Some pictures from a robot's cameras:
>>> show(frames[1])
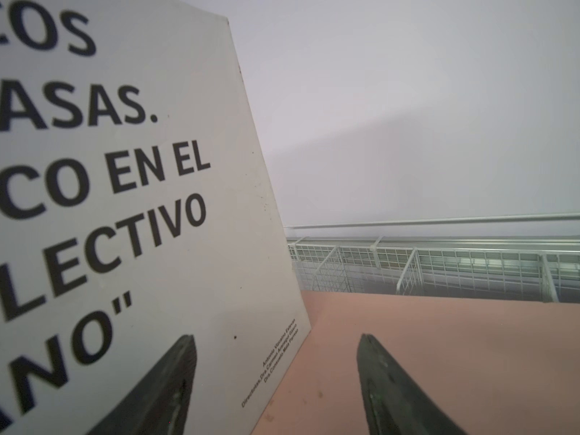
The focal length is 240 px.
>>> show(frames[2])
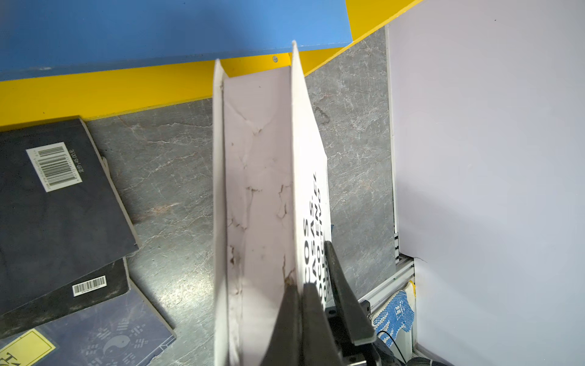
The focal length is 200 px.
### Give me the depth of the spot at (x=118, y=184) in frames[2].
about 25.2 cm

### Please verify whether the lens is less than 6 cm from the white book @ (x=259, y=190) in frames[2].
no

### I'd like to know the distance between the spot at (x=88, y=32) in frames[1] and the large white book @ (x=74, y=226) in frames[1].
about 7.6 cm

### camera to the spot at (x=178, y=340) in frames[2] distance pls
about 29.4 cm

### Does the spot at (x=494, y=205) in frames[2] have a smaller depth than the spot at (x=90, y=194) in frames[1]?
no

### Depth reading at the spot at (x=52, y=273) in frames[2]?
about 19.2 cm

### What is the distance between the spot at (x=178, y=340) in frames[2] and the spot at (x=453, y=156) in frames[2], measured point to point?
about 64.0 cm

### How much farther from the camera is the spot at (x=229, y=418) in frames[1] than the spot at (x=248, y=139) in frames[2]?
3.4 cm

